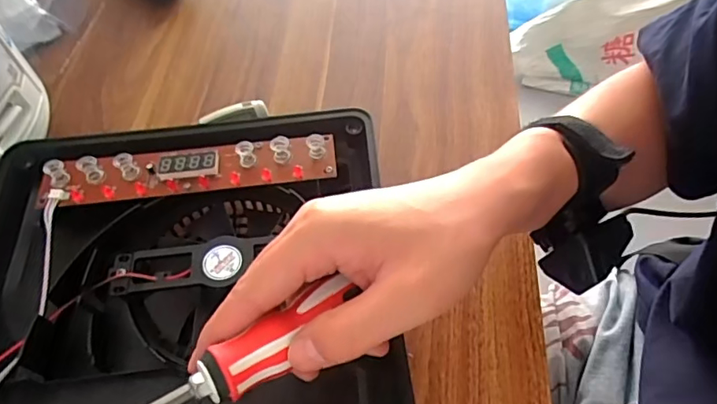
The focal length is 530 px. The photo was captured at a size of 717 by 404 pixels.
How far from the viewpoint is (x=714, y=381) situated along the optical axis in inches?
12.54

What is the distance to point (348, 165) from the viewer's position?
0.411m

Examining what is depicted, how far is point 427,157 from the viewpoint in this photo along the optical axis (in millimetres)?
446

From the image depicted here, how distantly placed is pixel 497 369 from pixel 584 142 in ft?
0.513

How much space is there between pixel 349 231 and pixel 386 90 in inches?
11.51

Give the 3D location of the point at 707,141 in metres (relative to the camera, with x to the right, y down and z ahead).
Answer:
(0.193, -0.034, 0.288)

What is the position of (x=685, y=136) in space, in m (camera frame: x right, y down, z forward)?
(0.188, -0.038, 0.300)

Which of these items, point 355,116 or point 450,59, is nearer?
point 355,116

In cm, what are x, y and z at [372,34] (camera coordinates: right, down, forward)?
(1.4, -17.1, 53.7)

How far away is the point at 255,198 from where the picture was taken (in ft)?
1.307

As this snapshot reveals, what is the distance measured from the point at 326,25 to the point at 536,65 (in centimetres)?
116.8

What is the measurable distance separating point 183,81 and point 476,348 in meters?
0.368

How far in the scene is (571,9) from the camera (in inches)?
57.69

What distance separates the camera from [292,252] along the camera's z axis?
22.8cm

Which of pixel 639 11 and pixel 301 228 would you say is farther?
pixel 639 11

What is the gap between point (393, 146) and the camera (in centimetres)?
44.7

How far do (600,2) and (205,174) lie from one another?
4.616 ft

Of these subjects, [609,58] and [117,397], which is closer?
[117,397]

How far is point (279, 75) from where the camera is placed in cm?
51.7

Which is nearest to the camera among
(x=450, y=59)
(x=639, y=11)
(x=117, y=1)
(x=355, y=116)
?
(x=355, y=116)

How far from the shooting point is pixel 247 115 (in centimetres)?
45.1

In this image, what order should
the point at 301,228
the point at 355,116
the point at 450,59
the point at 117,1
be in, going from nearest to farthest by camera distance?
the point at 301,228 < the point at 355,116 < the point at 450,59 < the point at 117,1

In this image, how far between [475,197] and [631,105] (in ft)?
0.575
